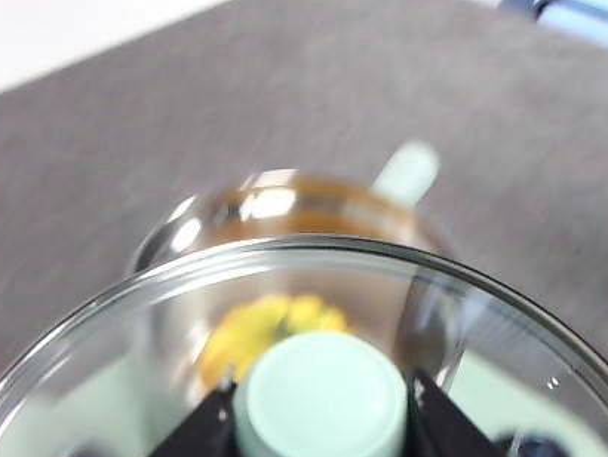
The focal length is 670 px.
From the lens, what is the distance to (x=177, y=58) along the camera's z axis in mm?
749

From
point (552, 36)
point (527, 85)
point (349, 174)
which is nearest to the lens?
point (349, 174)

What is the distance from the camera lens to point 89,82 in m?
0.701

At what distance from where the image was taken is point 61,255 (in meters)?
0.513

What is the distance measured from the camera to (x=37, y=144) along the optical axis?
616 mm

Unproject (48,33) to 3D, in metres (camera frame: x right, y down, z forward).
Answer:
(-0.260, -0.199, 0.700)

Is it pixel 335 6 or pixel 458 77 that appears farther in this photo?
pixel 335 6

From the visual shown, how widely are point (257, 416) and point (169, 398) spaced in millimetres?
67

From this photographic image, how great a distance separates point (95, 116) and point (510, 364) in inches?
22.32

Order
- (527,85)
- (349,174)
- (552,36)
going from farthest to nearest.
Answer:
(552,36), (527,85), (349,174)

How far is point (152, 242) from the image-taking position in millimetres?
317

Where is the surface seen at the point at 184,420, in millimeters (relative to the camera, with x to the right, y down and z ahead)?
(-18, 29, 102)

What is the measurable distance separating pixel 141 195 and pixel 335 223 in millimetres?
267

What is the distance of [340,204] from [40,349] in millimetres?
218

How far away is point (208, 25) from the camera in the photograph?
813 millimetres

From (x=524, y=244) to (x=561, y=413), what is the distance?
409 mm

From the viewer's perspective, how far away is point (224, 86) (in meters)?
0.711

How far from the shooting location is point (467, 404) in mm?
163

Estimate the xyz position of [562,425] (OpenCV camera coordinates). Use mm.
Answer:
(61, 46, 158)

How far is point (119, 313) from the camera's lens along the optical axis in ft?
0.557

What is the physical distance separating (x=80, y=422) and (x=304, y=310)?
61 mm

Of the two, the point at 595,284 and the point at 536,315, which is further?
the point at 595,284

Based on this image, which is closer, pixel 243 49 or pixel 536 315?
pixel 536 315
